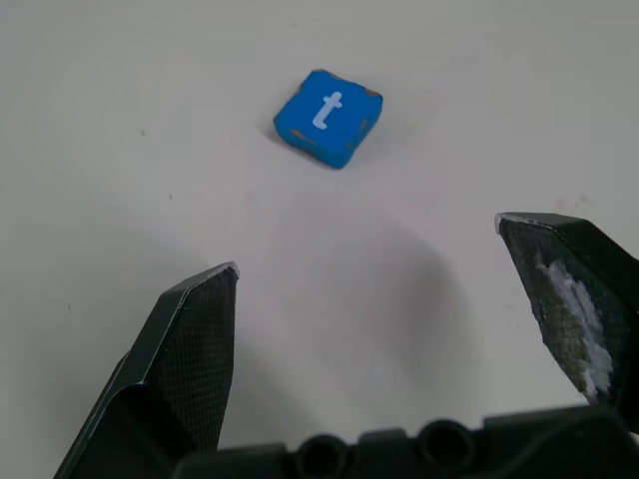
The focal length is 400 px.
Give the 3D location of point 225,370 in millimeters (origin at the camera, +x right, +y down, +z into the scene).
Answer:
(-20, 29, 87)

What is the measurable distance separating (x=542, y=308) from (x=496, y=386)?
4.1 centimetres

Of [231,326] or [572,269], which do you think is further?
[231,326]

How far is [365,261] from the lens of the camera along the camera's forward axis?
12.9cm

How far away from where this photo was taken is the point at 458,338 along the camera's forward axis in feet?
0.39

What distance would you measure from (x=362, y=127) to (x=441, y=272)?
57mm

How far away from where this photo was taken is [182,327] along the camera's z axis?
7.1 centimetres

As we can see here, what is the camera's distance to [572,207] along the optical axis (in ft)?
0.42

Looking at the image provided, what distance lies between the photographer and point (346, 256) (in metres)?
0.13

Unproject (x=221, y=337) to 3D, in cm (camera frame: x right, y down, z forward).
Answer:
(-2.1, 2.2, 8.8)

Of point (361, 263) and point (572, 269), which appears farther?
point (361, 263)

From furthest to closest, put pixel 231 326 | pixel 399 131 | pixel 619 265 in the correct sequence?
pixel 399 131 > pixel 231 326 > pixel 619 265

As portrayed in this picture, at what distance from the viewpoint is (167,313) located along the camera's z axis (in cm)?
7.1

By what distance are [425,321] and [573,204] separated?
2.55 inches

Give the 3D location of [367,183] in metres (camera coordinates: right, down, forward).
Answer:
(0.019, -0.020, 0.140)

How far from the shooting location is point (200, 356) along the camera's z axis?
76mm

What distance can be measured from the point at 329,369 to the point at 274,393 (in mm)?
17

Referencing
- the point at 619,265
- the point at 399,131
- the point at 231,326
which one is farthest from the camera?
the point at 399,131

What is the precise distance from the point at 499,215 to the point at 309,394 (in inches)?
2.83

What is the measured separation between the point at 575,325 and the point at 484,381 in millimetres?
49

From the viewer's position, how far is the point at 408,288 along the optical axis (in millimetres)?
124

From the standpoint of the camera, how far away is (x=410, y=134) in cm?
14.5

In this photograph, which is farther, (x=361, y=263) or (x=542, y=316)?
(x=361, y=263)
